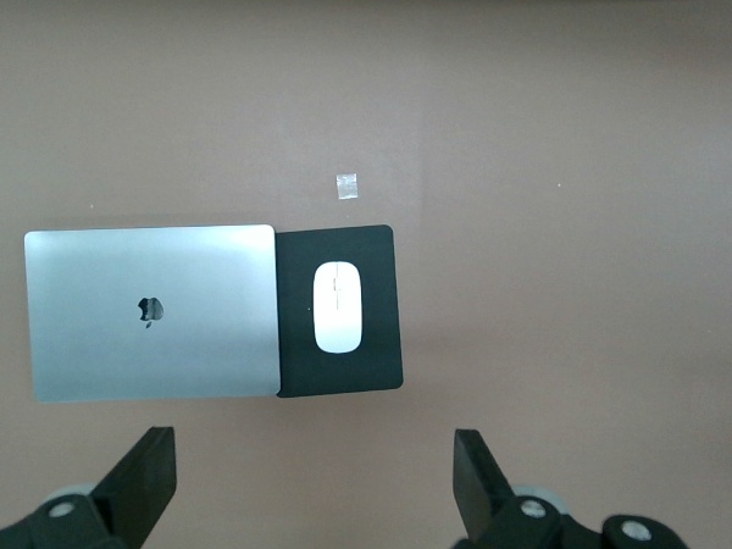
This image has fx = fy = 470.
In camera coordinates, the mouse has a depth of 58.6 centimeters.
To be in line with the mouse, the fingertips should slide 0.1 centimeters right.
